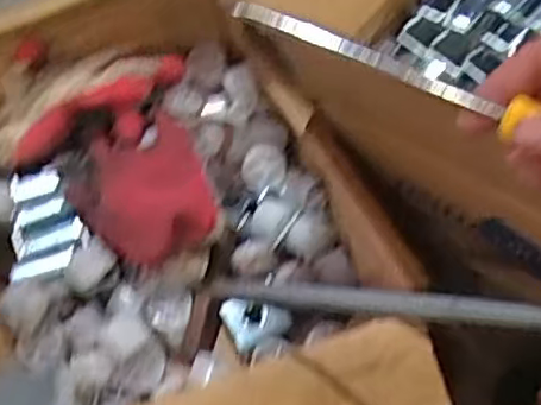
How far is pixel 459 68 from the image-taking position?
1.944ft

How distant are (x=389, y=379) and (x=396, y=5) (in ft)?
1.018

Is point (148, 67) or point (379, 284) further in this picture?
point (148, 67)

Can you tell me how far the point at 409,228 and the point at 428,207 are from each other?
0.108ft

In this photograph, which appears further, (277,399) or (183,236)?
(183,236)

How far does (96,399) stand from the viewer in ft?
1.855

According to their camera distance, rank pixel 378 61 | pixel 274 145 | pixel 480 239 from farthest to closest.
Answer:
1. pixel 274 145
2. pixel 480 239
3. pixel 378 61

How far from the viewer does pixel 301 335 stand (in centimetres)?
58.4

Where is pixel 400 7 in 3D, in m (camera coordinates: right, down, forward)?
(0.107, -0.161, 0.634)

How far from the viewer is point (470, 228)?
1.866 ft

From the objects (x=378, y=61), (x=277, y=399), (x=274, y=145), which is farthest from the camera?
(x=274, y=145)

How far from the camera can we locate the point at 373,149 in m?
0.544

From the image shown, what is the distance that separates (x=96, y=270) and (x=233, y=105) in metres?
0.195

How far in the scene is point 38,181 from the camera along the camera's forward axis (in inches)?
24.78

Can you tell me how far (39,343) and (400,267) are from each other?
0.282m

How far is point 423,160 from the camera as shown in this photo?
1.726 ft

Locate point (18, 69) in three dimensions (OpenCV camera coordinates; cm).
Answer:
(-21.1, -11.1, 64.1)

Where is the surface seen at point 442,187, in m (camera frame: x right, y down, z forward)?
(0.121, -0.011, 0.538)

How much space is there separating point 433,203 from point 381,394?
0.151m

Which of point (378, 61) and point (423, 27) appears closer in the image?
point (378, 61)

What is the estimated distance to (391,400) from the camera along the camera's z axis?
0.498 meters

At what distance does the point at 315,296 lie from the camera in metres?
0.542

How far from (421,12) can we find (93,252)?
0.326 m
